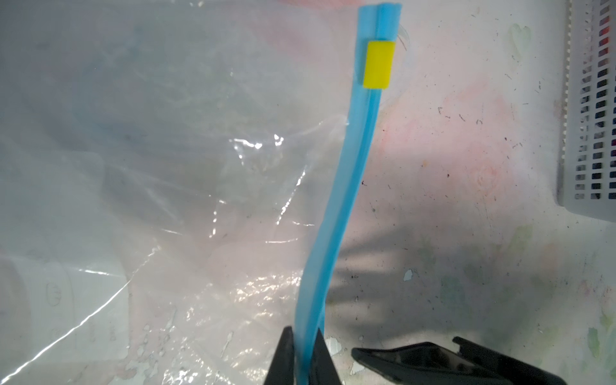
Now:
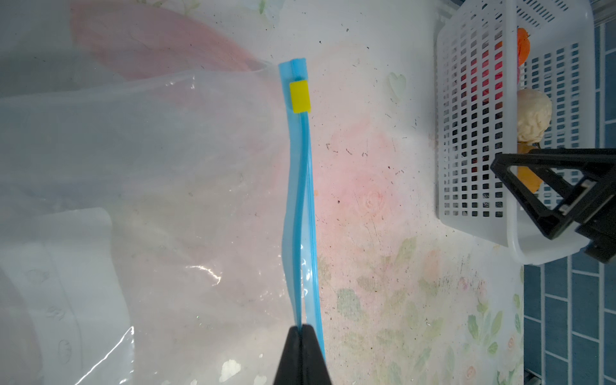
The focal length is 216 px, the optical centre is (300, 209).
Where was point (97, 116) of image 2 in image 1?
[224, 68]
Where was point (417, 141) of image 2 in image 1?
[541, 108]
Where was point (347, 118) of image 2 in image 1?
[462, 79]
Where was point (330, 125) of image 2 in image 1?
[443, 86]
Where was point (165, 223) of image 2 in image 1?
[279, 184]
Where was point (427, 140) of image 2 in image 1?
[552, 108]
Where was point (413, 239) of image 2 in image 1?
[529, 227]
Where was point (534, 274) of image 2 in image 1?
out of view
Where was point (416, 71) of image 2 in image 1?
[545, 21]
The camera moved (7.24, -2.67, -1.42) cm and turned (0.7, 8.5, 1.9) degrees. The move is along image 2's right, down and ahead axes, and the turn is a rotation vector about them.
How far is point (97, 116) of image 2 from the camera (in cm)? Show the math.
Same point in image 1: (224, 68)
Lens distortion: small, but non-square pixels can throw off triangulation
Depth by eye ≈ 16.6 cm
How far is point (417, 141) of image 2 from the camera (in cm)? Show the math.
Same point in image 1: (541, 108)
Lens distortion: small
Without the rotation = (541, 108) rotated by (-0.7, -8.5, -1.9) degrees = (475, 118)
Shift in x = 475 - 417 = 58 px
Pixels from centre = 475 - 300 = 175 px
Depth = (focal length × move right - pixels from centre × move ahead) / shift = (216 × 7.24 - 175 × (-1.42)) / 58 = (1563.84 - (-248.5)) / 58 = 1812.34 / 58 = 31.2 cm
